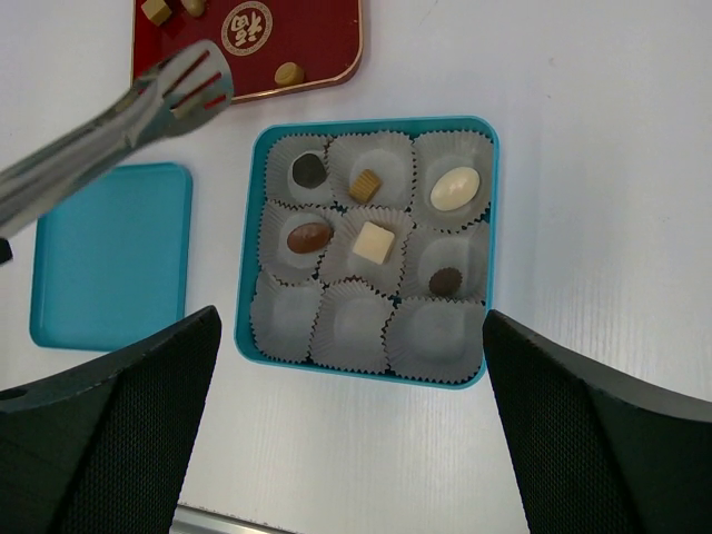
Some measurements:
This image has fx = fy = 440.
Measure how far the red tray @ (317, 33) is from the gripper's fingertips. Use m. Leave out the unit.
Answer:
0.34
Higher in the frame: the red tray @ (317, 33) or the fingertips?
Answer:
The red tray @ (317, 33)
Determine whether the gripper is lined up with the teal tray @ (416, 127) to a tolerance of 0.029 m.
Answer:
No
